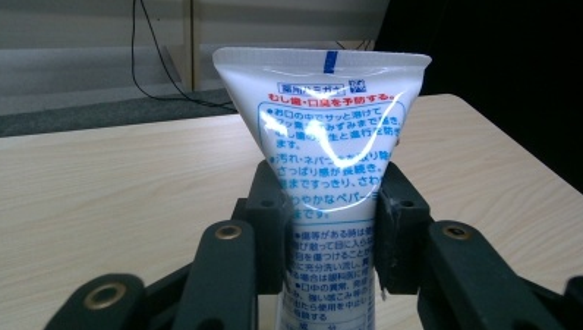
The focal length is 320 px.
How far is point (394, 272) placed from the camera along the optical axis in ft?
0.262

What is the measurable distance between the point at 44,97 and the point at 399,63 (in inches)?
61.65

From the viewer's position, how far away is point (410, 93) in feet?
0.286

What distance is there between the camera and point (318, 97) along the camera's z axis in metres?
0.085

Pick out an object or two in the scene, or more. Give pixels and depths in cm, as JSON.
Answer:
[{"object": "toothpaste tube", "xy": [328, 145], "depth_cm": 8.4}]

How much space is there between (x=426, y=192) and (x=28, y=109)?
150.1cm

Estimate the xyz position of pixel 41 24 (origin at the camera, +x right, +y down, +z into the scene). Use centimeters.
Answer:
(-84.0, -47.4, 106.6)

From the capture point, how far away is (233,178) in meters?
0.356

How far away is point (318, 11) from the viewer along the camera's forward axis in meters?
1.468

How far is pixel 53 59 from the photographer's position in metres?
1.228

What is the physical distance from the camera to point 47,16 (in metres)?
1.059

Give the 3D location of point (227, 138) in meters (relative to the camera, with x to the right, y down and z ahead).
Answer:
(-0.079, -0.033, 0.398)

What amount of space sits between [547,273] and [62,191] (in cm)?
51.2

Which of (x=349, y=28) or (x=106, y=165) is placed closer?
(x=106, y=165)

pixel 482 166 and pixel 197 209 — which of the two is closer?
pixel 197 209

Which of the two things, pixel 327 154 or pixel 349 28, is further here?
pixel 349 28

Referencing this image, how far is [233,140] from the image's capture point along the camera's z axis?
399 millimetres

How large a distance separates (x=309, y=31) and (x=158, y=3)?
68.5cm
